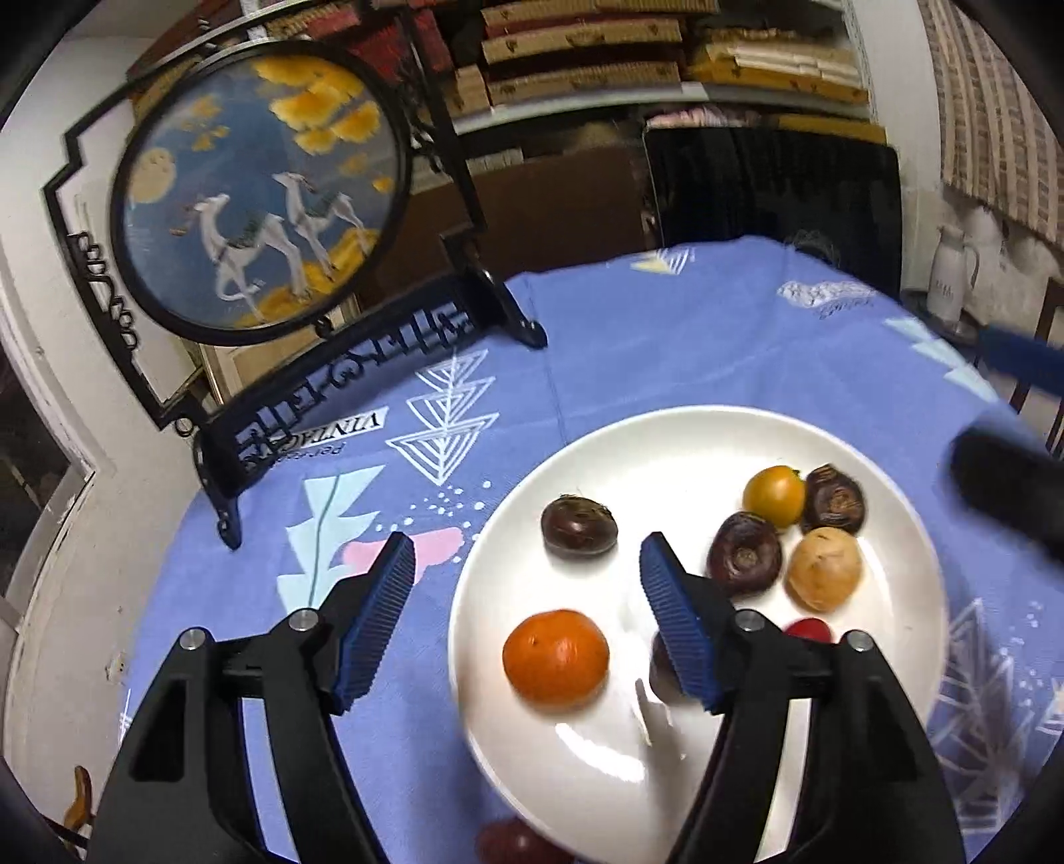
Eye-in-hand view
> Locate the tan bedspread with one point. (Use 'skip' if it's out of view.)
skip
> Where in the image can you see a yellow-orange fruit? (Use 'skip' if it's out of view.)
773,493
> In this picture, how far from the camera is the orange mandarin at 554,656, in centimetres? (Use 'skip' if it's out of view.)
About 14.6 centimetres
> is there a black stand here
Yes
